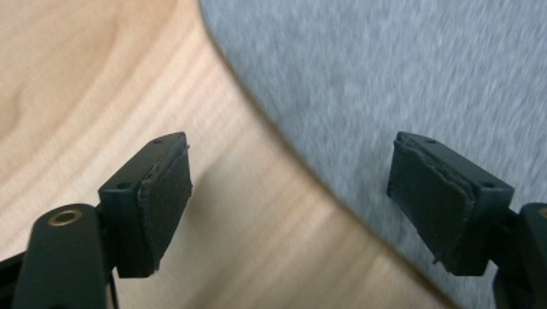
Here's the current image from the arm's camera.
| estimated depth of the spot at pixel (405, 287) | 3.9 in |
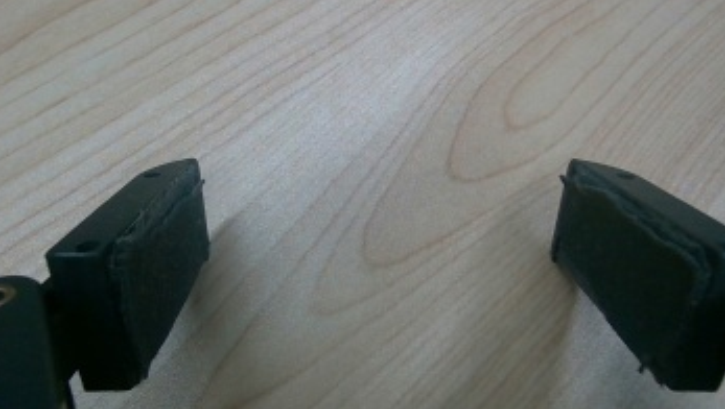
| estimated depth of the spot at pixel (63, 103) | 4.5 in |
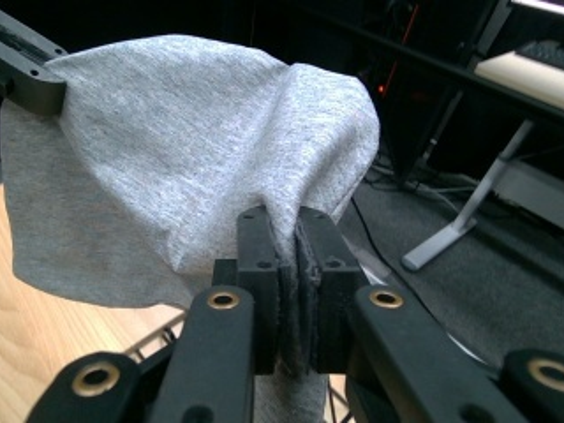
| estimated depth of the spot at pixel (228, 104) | 7.1 in |
